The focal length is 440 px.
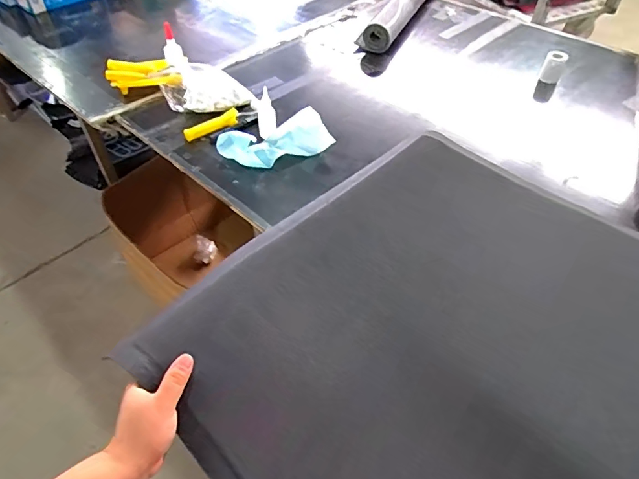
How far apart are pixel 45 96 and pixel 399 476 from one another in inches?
88.56

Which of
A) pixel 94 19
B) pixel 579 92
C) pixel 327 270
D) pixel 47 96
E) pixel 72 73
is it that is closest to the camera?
pixel 327 270

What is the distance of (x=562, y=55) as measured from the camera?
1194 millimetres

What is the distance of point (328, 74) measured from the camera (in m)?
1.28

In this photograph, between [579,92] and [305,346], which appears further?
[579,92]

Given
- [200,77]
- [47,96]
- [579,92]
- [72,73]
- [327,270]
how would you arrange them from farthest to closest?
[47,96] > [72,73] > [579,92] > [200,77] > [327,270]

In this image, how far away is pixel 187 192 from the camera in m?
1.92

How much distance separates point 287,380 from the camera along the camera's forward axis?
1.850 ft

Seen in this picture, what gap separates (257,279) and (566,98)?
103.5cm

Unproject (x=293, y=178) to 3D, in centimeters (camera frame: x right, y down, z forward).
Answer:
(-5.7, -13.2, 96.0)

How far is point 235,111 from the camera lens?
1033mm

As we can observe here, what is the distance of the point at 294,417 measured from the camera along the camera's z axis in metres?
0.54

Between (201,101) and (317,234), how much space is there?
558 millimetres

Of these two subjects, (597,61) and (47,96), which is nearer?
(597,61)

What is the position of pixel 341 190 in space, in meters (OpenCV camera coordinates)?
(0.039, -0.089, 0.807)

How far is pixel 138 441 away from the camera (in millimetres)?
422

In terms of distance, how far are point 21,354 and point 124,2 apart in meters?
1.43

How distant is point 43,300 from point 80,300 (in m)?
0.14

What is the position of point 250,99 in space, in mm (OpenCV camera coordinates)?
(-168, -341, 1068)

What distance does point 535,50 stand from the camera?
4.381ft

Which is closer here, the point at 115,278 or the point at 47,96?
the point at 115,278

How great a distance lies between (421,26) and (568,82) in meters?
0.53

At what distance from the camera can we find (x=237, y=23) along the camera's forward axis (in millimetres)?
1492
